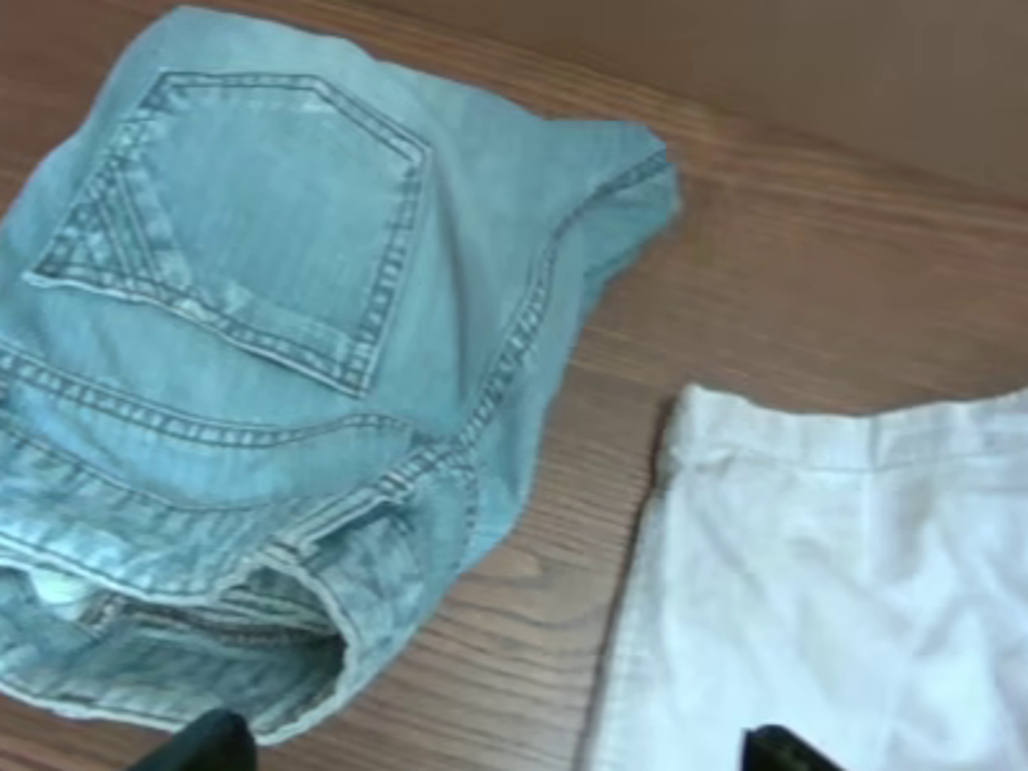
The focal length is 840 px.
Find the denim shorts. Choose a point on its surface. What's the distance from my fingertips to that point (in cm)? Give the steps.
Where the fingertips would meet: at (496, 757), depth ≈ 9.5 cm
Denim shorts: at (206, 445), depth ≈ 30.0 cm
Forward = object depth - fingertip depth = 30.0 - 9.5 = 20.5 cm
Right of the fingertips ≈ -10.6 cm
Down from the fingertips ≈ -4.0 cm
Straight-line distance = sqrt(forward^2 + right^2 + down^2) = sqrt(20.5^2 + (-10.6)^2 + (-4.0)^2) = 23.4 cm
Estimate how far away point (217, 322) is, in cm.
31.1
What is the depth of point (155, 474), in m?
0.292
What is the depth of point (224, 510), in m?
0.281
